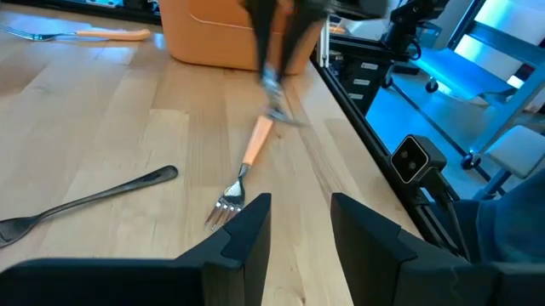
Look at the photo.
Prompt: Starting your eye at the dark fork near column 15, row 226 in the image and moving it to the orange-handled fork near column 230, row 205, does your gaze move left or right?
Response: right

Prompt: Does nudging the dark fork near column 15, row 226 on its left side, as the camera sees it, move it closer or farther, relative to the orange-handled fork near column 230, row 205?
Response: closer

